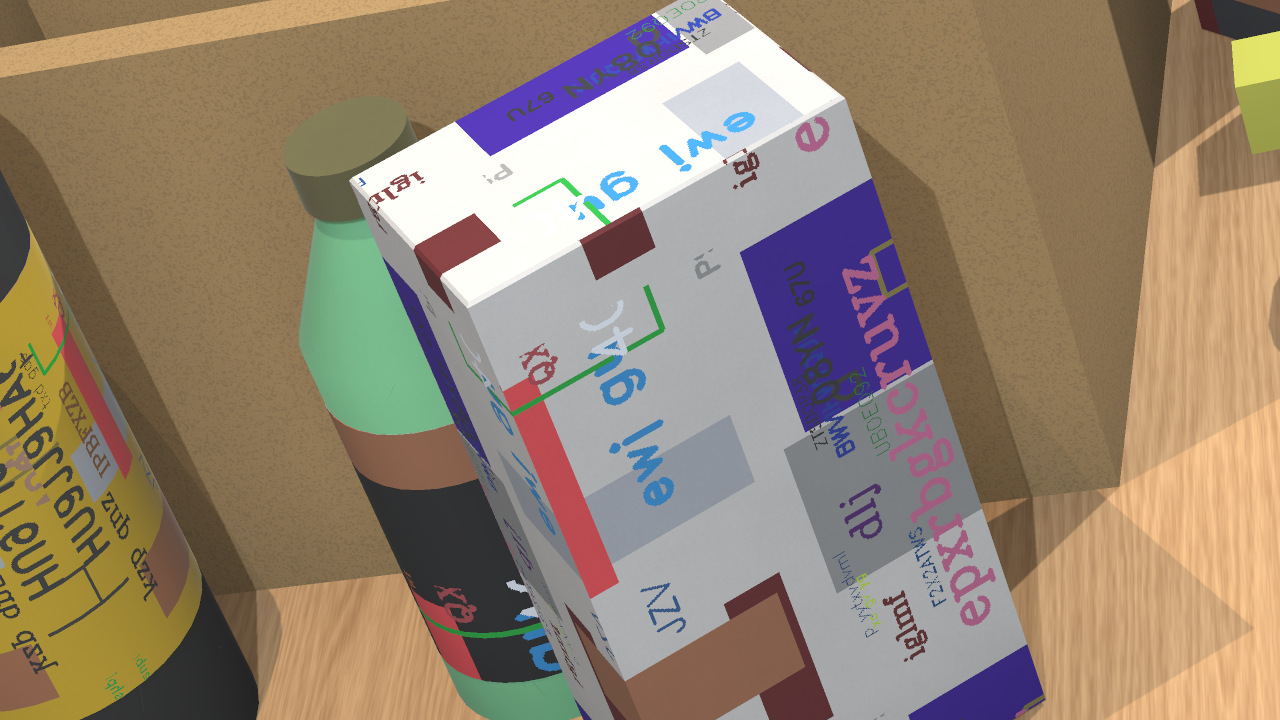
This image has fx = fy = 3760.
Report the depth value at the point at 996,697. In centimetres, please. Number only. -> 86.8
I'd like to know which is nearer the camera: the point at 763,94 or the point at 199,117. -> point at 763,94
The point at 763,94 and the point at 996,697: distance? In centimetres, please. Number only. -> 16.7
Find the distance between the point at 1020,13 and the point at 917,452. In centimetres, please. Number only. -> 12.5
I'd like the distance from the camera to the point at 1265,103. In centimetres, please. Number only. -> 100.8
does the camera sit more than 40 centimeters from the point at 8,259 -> yes
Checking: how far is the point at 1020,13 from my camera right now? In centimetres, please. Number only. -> 89.0
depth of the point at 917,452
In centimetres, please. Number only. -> 82.5
